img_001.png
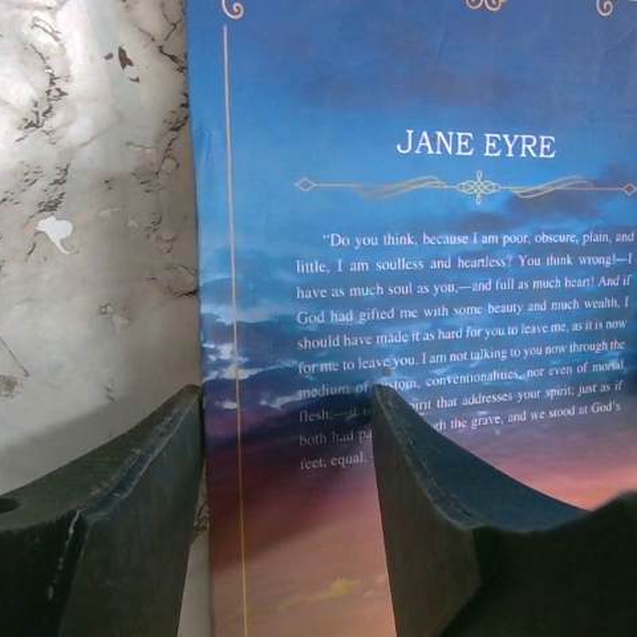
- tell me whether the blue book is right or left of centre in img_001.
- right
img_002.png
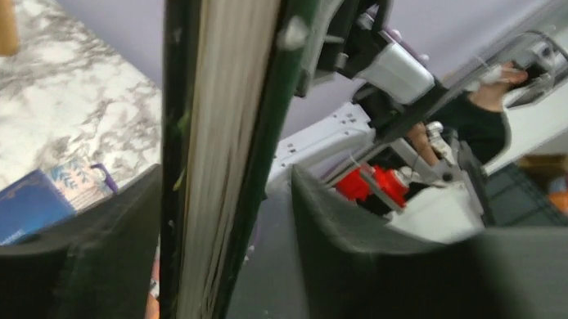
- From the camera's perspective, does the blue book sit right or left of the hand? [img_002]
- left
